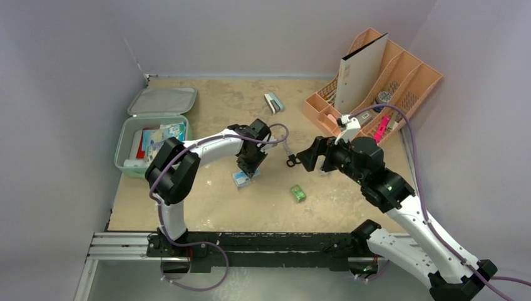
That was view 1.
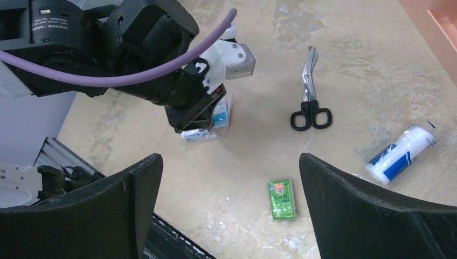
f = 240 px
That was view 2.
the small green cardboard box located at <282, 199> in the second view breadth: 3.6 cm
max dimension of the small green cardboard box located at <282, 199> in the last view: 5.6 cm
